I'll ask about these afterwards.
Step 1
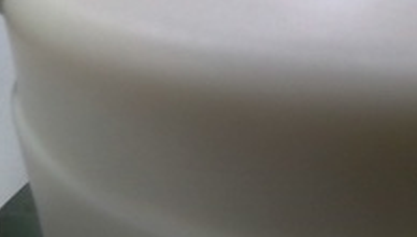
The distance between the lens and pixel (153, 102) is 5.7 centimeters.
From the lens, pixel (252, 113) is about 5.4 centimeters away.
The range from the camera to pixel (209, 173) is 5.6 centimeters.
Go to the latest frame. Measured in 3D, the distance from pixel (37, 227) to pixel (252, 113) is 4.4 centimeters.
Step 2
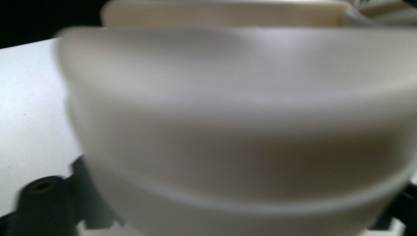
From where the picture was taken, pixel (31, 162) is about 15.9 centimeters away.
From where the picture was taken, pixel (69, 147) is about 17.2 centimeters away.
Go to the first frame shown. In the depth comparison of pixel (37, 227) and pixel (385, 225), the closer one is pixel (385, 225).
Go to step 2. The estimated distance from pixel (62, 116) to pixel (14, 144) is 4.2 centimeters.
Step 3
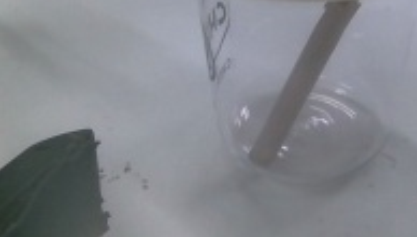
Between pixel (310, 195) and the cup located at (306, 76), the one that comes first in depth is the cup located at (306, 76).
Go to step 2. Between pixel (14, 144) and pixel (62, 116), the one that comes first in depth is pixel (14, 144).
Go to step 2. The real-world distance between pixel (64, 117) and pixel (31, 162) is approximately 5.4 centimeters.
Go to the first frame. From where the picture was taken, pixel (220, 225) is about 5.7 centimeters away.
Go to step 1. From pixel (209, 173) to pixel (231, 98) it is 0.9 centimeters.
